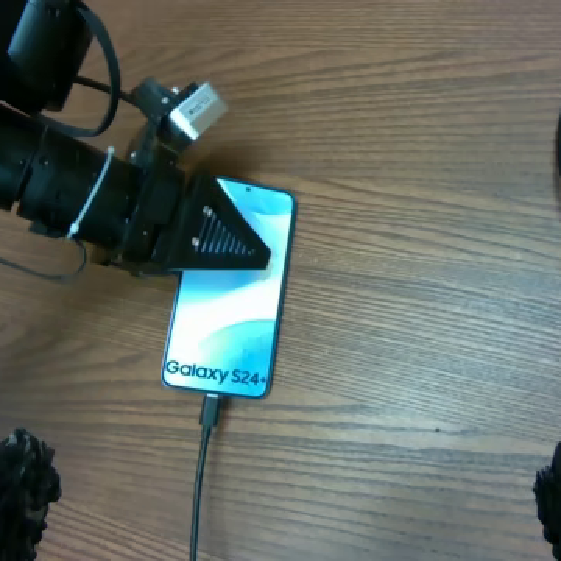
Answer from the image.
### What is the current distance between the fingertips and the phone near (x=228, y=301)?
About 277 mm from the phone near (x=228, y=301).

